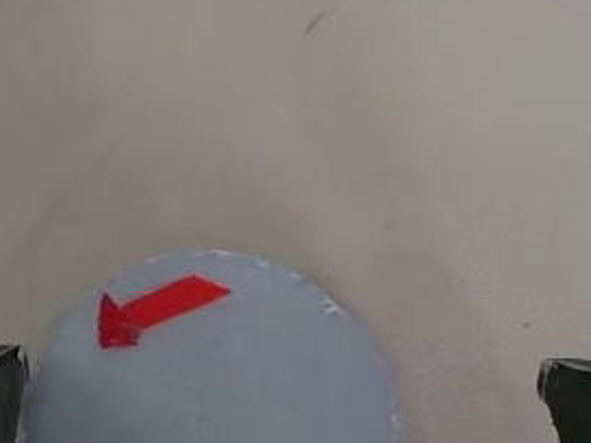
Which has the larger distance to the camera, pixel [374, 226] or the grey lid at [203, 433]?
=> Pixel [374, 226]
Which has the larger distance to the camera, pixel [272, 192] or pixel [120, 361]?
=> Pixel [272, 192]
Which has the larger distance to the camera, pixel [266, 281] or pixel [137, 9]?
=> Pixel [137, 9]
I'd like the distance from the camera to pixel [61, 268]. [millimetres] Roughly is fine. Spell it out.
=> One hundred twenty-three millimetres
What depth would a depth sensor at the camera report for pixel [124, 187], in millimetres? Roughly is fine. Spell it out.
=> One hundred thirty-two millimetres
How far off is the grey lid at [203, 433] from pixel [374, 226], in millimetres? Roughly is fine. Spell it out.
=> Forty-six millimetres
